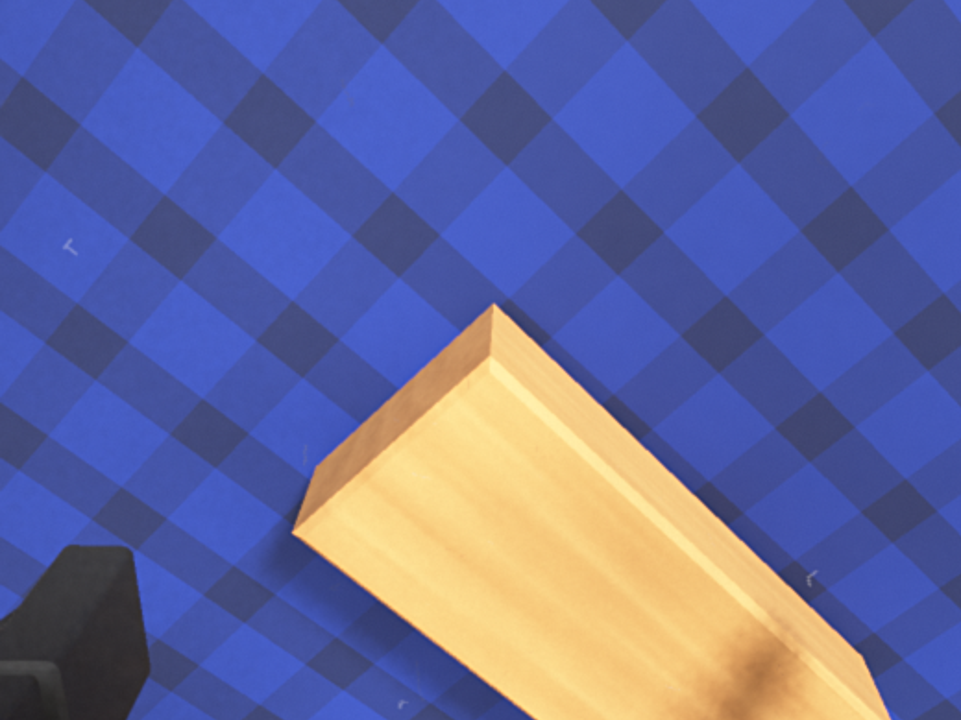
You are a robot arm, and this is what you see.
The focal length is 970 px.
does the gripper need to shift left to line up with the point at (241, 619)
Yes or no? Answer: Yes
How far does the block at (590, 588) sit to either side of the jaws? Answer: Right by 5 millimeters
how far ahead along the gripper direction is the block at (590, 588) Answer: 33 millimeters
need the TCP aimed at the point at (241, 619), camera frame up or down? Answer: Down
I need the approach-axis distance from the fingertips to the point at (241, 619). Answer: 56 millimeters
